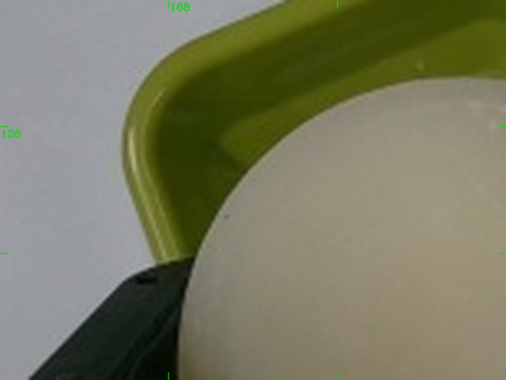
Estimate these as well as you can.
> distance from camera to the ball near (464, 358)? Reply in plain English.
Estimated at 64 millimeters.
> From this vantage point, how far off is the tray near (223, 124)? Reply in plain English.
Approximately 147 millimeters.
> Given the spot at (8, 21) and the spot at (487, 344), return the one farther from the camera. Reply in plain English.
The spot at (8, 21) is the more distant one.
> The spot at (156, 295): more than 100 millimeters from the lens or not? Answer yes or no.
no
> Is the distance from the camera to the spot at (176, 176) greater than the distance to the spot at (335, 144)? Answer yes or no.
yes
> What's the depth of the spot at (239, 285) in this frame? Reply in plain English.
The depth is 74 millimeters.
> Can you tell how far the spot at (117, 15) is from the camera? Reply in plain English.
Approximately 188 millimeters.
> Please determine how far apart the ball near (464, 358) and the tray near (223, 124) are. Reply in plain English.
Somewhere around 91 millimeters.
